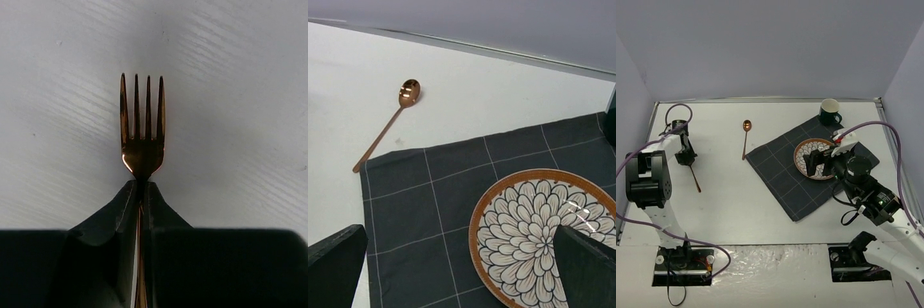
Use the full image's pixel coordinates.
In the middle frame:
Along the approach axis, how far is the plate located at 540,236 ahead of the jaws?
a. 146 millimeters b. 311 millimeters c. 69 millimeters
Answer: a
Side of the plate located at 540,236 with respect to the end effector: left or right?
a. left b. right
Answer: b
